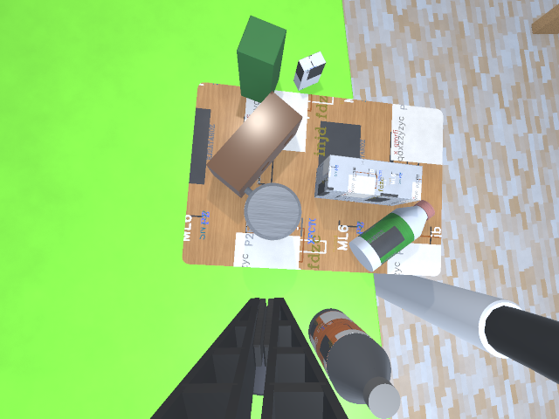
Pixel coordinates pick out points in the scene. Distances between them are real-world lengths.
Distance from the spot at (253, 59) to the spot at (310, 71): 10.4 centimetres
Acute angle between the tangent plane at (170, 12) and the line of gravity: 90°
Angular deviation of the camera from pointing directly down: 7°
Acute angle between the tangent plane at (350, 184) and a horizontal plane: 0°
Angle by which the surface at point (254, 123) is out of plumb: 90°
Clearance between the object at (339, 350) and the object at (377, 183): 16.9 centimetres
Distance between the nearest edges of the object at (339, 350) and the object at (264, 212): 13.2 centimetres
